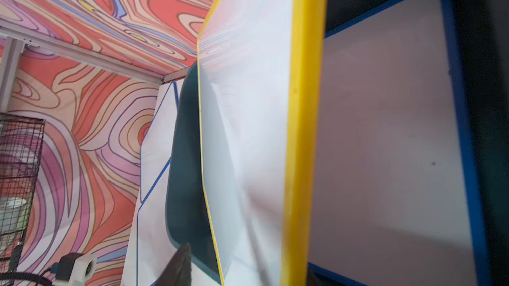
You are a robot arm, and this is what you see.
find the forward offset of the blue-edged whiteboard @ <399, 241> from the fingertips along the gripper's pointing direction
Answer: 4.5 cm
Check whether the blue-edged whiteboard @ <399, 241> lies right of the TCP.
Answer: Yes
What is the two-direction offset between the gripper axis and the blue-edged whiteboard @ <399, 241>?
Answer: Right 11.1 cm, then down 4.8 cm
